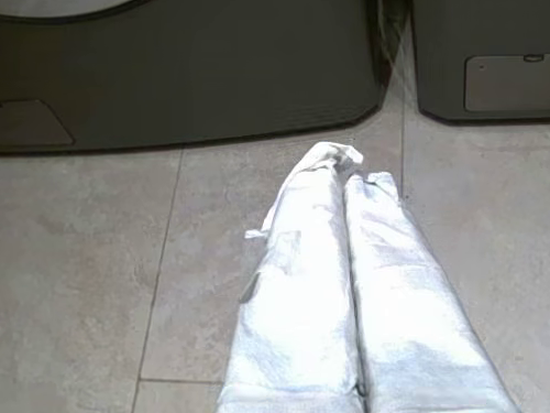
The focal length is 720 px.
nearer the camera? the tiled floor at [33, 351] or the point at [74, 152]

tiled floor at [33, 351]

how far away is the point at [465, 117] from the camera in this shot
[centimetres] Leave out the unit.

101

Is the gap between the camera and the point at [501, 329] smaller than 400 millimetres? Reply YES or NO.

NO.

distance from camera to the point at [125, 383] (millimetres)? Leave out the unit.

951

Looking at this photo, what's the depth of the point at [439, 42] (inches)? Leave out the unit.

35

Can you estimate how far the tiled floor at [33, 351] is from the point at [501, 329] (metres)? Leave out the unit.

0.63

